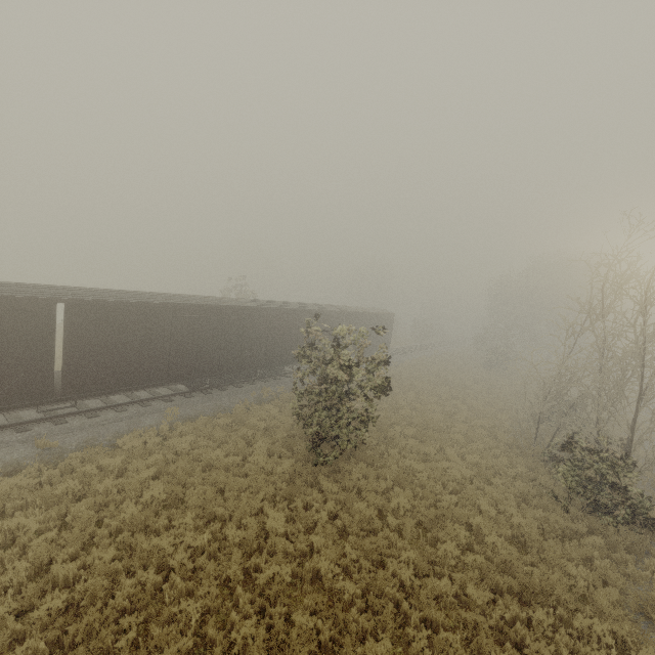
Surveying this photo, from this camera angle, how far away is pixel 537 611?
7070 millimetres

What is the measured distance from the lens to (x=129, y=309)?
42.4 ft

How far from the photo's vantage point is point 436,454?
13.8 meters

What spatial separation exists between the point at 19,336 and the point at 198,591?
31.0 feet

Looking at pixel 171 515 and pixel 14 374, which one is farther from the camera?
pixel 14 374

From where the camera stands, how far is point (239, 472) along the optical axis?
11.6 m

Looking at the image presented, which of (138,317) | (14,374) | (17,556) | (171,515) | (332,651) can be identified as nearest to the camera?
(332,651)

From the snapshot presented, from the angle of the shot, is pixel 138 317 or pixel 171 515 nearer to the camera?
pixel 171 515

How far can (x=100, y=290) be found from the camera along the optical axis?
13.1 meters

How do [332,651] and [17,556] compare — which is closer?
[332,651]

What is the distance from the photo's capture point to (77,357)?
464 inches

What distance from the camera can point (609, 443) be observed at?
1312 centimetres

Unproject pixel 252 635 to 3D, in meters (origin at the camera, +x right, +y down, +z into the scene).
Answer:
(-1.35, 5.52, 5.88)

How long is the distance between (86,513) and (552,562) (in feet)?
40.6

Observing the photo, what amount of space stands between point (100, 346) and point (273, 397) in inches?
362

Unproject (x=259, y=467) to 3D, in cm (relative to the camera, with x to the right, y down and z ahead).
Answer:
(-245, 502, 1177)

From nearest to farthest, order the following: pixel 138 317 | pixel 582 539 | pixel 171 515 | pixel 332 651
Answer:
1. pixel 332 651
2. pixel 171 515
3. pixel 582 539
4. pixel 138 317

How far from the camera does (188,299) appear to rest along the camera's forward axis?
51.0 ft

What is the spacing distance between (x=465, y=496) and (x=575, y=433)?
6.08 meters

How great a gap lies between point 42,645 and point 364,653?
18.1ft

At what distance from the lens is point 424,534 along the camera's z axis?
9.81 meters

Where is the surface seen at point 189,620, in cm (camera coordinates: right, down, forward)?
(-271, 578, 646)
